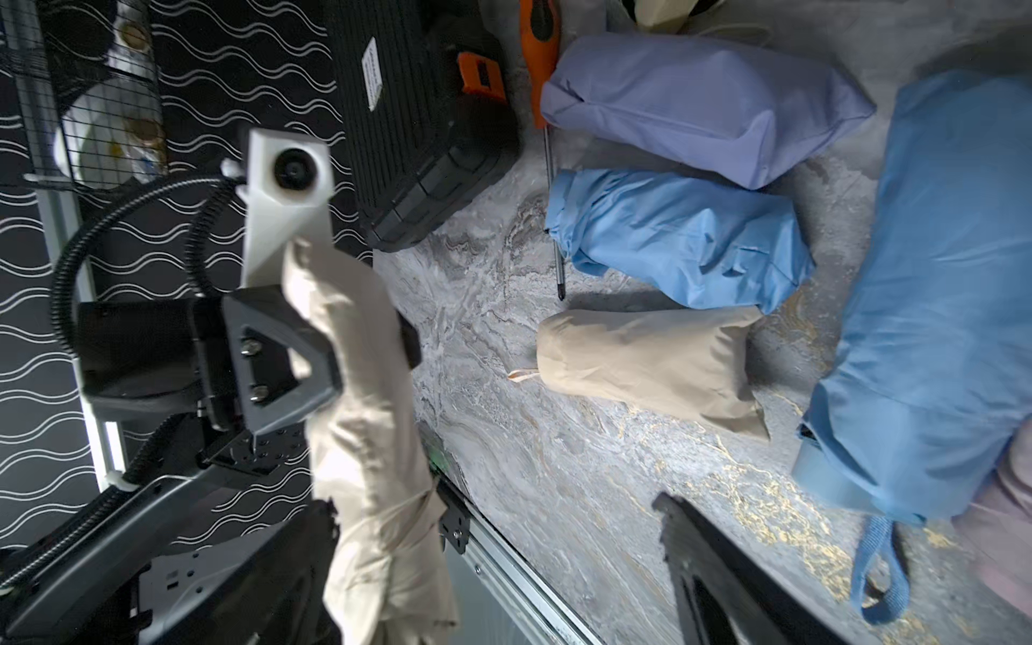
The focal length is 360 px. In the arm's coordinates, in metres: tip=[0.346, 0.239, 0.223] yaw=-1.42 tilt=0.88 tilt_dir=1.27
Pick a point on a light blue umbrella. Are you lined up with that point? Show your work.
Light blue umbrella: at (920, 280)
Going straight down, the gripper lands at: (719, 385)
Gap right in the image ≈ 0.072 m
Gap up in the image ≈ 0.058 m
Image right, in the arm's axes = (cos(yaw), sin(yaw)) = (cos(-1.42), sin(-1.42)) = (0.150, -0.989)
Image up, in the arm's axes = (-sin(yaw), cos(yaw)) = (0.989, 0.150)
Move = gap right × image right + gap up × image up = 0.072 × (0.150, -0.989) + 0.058 × (0.989, 0.150) = (0.068, -0.063) m
Target = tip + move = (0.346, 0.239) + (0.068, -0.063) = (0.414, 0.176) m
Distance to move = √(0.068² + (-0.063)²) = 0.093 m
Lined up (within 0.02 m)? 0.093 ≥ 0.02, so no
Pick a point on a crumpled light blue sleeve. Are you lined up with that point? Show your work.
Crumpled light blue sleeve: at (669, 239)
Going straight down, the gripper lands at: (719, 385)
Gap right in the image ≈ -0.029 m
Gap up in the image ≈ 0.079 m
Image right, in the arm's axes = (cos(yaw), sin(yaw)) = (cos(-1.42), sin(-1.42)) = (0.150, -0.989)
Image up, in the arm's axes = (-sin(yaw), cos(yaw)) = (0.989, 0.150)
Move = gap right × image right + gap up × image up = -0.029 × (0.150, -0.989) + 0.079 × (0.989, 0.150) = (0.074, 0.041) m
Target = tip + move = (0.346, 0.239) + (0.074, 0.041) = (0.420, 0.280) m
Distance to move = √(0.074² + 0.041²) = 0.085 m
Lined up (within 0.02 m)? 0.085 ≥ 0.02, so no
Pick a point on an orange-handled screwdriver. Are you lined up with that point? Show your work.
Orange-handled screwdriver: at (538, 34)
Going straight down, the gripper lands at: (719, 385)
Gap right in the image ≈ -0.154 m
Gap up in the image ≈ 0.244 m
Image right, in the arm's axes = (cos(yaw), sin(yaw)) = (cos(-1.42), sin(-1.42)) = (0.150, -0.989)
Image up, in the arm's axes = (-sin(yaw), cos(yaw)) = (0.989, 0.150)
Move = gap right × image right + gap up × image up = -0.154 × (0.150, -0.989) + 0.244 × (0.989, 0.150) = (0.218, 0.189) m
Target = tip + move = (0.346, 0.239) + (0.218, 0.189) = (0.564, 0.428) m
Distance to move = √(0.218² + 0.189²) = 0.289 m
Lined up (within 0.02 m)? 0.289 ≥ 0.02, so no
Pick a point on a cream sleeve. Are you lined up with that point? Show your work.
Cream sleeve: at (649, 362)
Going straight down, the gripper lands at: (719, 385)
Gap right in the image ≈ -0.041 m
Gap up in the image ≈ 0.006 m
Image right, in the arm's axes = (cos(yaw), sin(yaw)) = (cos(-1.42), sin(-1.42)) = (0.150, -0.989)
Image up, in the arm's axes = (-sin(yaw), cos(yaw)) = (0.989, 0.150)
Move = gap right × image right + gap up × image up = -0.041 × (0.150, -0.989) + 0.006 × (0.989, 0.150) = (0.000, 0.041) m
Target = tip + move = (0.346, 0.239) + (0.000, 0.041) = (0.346, 0.280) m
Distance to move = √(0.000² + 0.041²) = 0.041 m
Lined up (within 0.02 m)? 0.041 ≥ 0.02, so no
